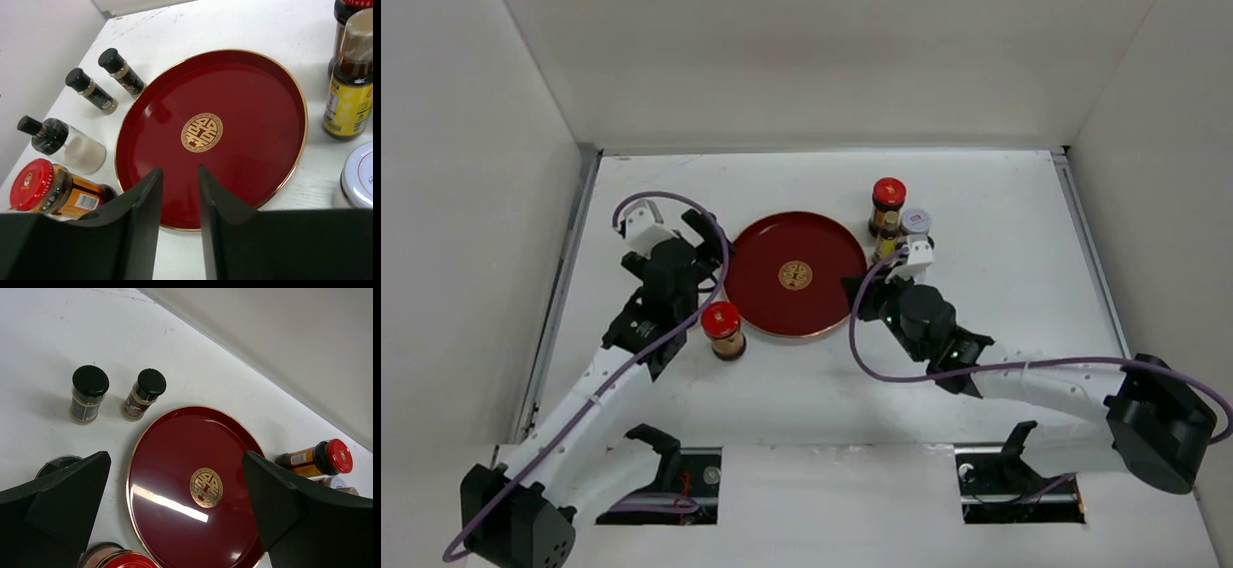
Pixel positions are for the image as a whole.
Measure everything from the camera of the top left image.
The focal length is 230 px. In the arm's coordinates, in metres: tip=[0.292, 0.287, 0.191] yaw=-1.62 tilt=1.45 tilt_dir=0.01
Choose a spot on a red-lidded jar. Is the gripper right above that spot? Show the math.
Red-lidded jar: pixel (53, 189)
Going straight down, the gripper lands at: (242, 224)
Error right in the image: about -0.192 m
Error up in the image: about 0.035 m
Image right, in the arm's axes = (cos(yaw), sin(yaw)) = (cos(-1.62), sin(-1.62)) = (-0.049, -0.999)
Image up, in the arm's axes = (-sin(yaw), cos(yaw)) = (0.999, -0.049)
Move = error right * image right + error up * image up = -0.192 * (-0.049, -0.999) + 0.035 * (0.999, -0.049) = (0.044, 0.190) m
Goal = tip + move = (0.292, 0.287) + (0.044, 0.190) = (0.336, 0.477) m
Length of the move = sqrt(0.044^2 + 0.190^2) = 0.195 m
Lined up (within 0.02 m)? 0.195 >= 0.02, so no
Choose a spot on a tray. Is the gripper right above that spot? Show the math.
Tray: pixel (245, 116)
Going straight down, the gripper lands at: (242, 224)
Error right in the image: about 0.026 m
Error up in the image: about 0.150 m
Image right, in the arm's axes = (cos(yaw), sin(yaw)) = (cos(-1.62), sin(-1.62)) = (-0.049, -0.999)
Image up, in the arm's axes = (-sin(yaw), cos(yaw)) = (0.999, -0.049)
Move = error right * image right + error up * image up = 0.026 * (-0.049, -0.999) + 0.150 * (0.999, -0.049) = (0.149, -0.033) m
Goal = tip + move = (0.292, 0.287) + (0.149, -0.033) = (0.441, 0.254) m
Length of the move = sqrt(0.149^2 + (-0.033)^2) = 0.153 m
Lined up (within 0.02 m)? 0.153 >= 0.02, so no
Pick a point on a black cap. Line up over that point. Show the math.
Black cap: pixel (50, 137)
Going straight down, the gripper lands at: (242, 224)
Error right in the image: about -0.252 m
Error up in the image: about 0.130 m
Image right, in the arm's axes = (cos(yaw), sin(yaw)) = (cos(-1.62), sin(-1.62)) = (-0.049, -0.999)
Image up, in the arm's axes = (-sin(yaw), cos(yaw)) = (0.999, -0.049)
Move = error right * image right + error up * image up = -0.252 * (-0.049, -0.999) + 0.130 * (0.999, -0.049) = (0.142, 0.245) m
Goal = tip + move = (0.292, 0.287) + (0.142, 0.245) = (0.434, 0.532) m
Length of the move = sqrt(0.142^2 + 0.245^2) = 0.283 m
Lined up to begin with (within 0.02 m)? 0.283 >= 0.02, so no
